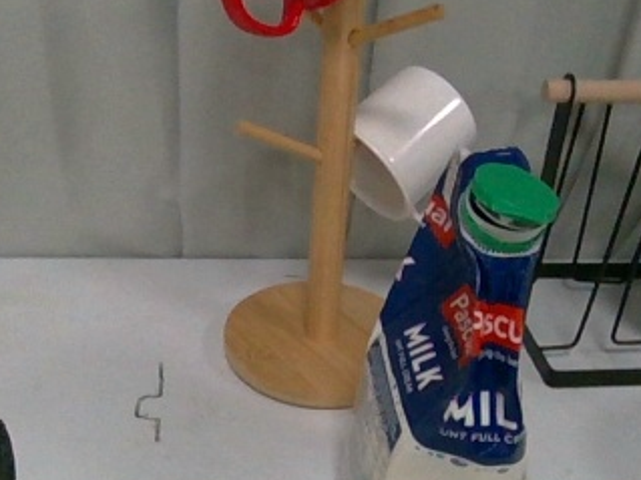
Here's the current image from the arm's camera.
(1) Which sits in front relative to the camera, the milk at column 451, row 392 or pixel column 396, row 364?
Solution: milk at column 451, row 392
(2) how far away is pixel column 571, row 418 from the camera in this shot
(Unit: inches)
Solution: 19.4
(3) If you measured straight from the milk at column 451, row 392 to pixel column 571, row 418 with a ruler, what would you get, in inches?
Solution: 8.9
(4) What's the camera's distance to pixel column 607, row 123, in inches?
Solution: 21.5
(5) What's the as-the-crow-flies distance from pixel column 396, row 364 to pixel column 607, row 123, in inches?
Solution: 11.1
